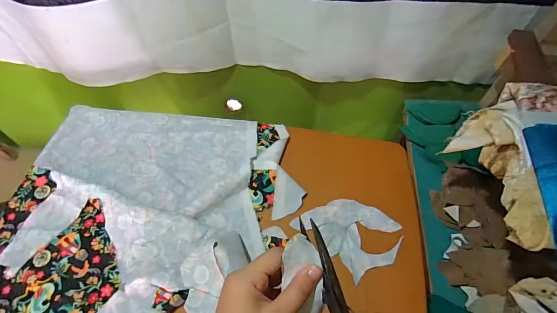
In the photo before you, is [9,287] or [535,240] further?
[9,287]

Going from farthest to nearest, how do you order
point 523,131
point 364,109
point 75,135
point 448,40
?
point 364,109 > point 448,40 > point 75,135 > point 523,131

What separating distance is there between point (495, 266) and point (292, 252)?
1.816 ft

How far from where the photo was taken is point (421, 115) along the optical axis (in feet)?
2.720

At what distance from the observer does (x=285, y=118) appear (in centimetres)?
106.9

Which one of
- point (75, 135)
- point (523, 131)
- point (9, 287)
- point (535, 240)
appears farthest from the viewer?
point (75, 135)

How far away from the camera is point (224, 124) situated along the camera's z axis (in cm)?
69.8

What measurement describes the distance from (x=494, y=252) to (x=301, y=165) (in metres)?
0.448

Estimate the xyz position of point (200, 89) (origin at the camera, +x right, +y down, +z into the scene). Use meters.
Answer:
(-0.245, -0.211, 1.016)

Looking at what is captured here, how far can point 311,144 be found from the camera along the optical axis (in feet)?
2.695

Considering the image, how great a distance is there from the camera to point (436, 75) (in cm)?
82.5

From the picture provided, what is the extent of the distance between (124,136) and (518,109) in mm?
708

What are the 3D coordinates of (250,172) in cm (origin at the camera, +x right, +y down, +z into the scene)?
(-5.2, 3.1, 60.8)

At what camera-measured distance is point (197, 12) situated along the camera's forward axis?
75.3 centimetres

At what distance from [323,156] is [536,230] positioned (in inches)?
17.81

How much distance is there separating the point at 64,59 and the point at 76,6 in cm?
16.9

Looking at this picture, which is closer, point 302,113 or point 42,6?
point 42,6

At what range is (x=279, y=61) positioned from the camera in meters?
0.874

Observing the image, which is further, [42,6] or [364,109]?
[364,109]

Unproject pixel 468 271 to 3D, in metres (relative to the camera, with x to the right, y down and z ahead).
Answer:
(0.368, 0.222, 0.628)

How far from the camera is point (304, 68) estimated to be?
34.22 inches

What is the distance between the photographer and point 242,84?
99.7 cm

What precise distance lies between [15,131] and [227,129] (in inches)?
44.75
